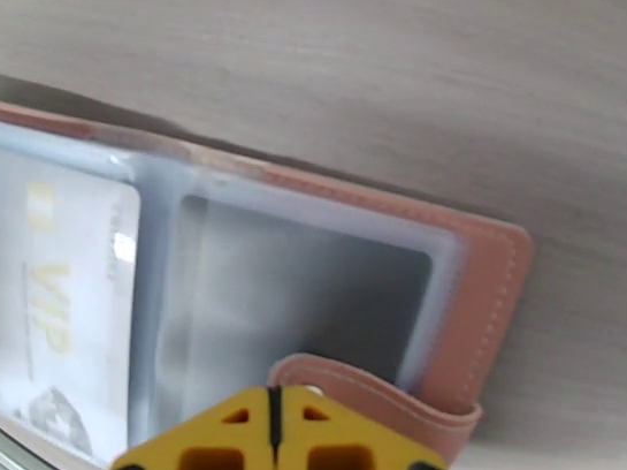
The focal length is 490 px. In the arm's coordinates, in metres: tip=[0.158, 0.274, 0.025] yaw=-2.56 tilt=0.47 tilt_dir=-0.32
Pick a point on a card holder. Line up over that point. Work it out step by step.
Card holder: at (376, 298)
Where the gripper would land: (316, 372)
Offset right in the picture ≈ 0.014 m
Offset up in the picture ≈ 0.021 m
Picture right, in the arm's axes = (cos(yaw), sin(yaw)) = (cos(-2.56), sin(-2.56)) = (-0.836, -0.549)
Picture up, in the arm's axes = (-sin(yaw), cos(yaw)) = (0.549, -0.836)
Move = offset right · picture right + offset up · picture up = 0.014 · (-0.836, -0.549) + 0.021 · (0.549, -0.836) = (0.000, -0.025) m
New position = tip + move = (0.158, 0.274) + (0.000, -0.025) = (0.158, 0.249) m
Distance to move = √(0.000² + (-0.025)²) = 0.025 m
Lined up before the move (within 0.02 m)? 0.025 ≥ 0.02, so no
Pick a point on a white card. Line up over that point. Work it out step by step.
White card: at (50, 230)
Where the gripper would land: (316, 372)
Offset right in the picture ≈ -0.066 m
Offset up in the picture ≈ 0.032 m
Picture right, in the arm's axes = (cos(yaw), sin(yaw)) = (cos(-2.56), sin(-2.56)) = (-0.836, -0.549)
Picture up, in the arm's axes = (-sin(yaw), cos(yaw)) = (0.549, -0.836)
Move = offset right · picture right + offset up · picture up = -0.066 · (-0.836, -0.549) + 0.032 · (0.549, -0.836) = (0.073, 0.009) m
New position = tip + move = (0.158, 0.274) + (0.073, 0.009) = (0.231, 0.283) m
Distance to move = √(0.073² + 0.009²) = 0.074 m
Lined up before the move (within 0.02 m)? 0.074 ≥ 0.02, so no
